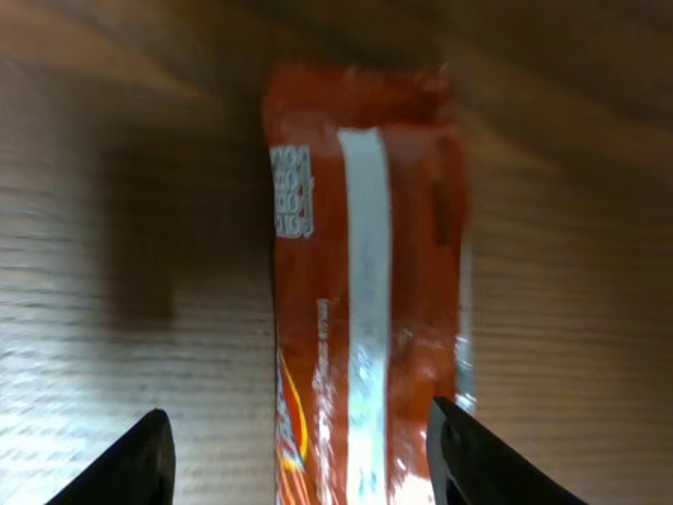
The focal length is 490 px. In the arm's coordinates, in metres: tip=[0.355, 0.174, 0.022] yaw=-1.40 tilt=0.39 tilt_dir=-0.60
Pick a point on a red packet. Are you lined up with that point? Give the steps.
Red packet: at (368, 226)
Where the gripper would land: (253, 389)
Error right in the image ~ 0.023 m
Error up in the image ~ 0.042 m
Image right, in the arm's axes = (cos(yaw), sin(yaw)) = (cos(-1.40), sin(-1.40)) = (0.170, -0.985)
Image up, in the arm's axes = (-sin(yaw), cos(yaw)) = (0.985, 0.170)
Move = error right * image right + error up * image up = 0.023 * (0.170, -0.985) + 0.042 * (0.985, 0.170) = (0.045, -0.016) m
Target = tip + move = (0.355, 0.174) + (0.045, -0.016) = (0.400, 0.158) m
Distance to move = sqrt(0.045**2 + (-0.016)**2) = 0.048 m
Lined up (within 0.02 m)? 0.048 >= 0.02, so no
